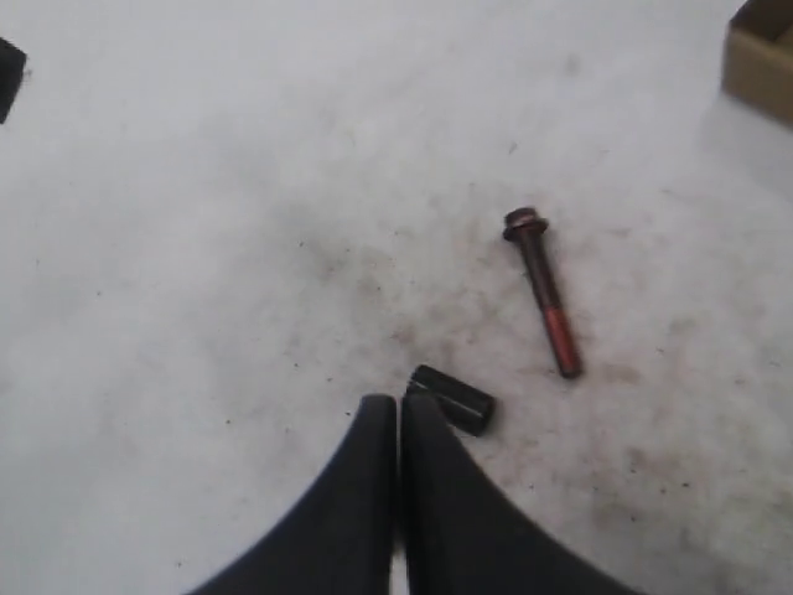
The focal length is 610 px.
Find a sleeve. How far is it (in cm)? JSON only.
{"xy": [455, 399], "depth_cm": 25.6}
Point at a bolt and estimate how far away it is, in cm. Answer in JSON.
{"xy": [545, 291], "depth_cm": 26.7}
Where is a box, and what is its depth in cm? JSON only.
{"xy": [762, 63], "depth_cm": 23.9}
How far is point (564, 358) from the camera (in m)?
0.254
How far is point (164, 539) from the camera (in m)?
0.293
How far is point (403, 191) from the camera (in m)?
0.323
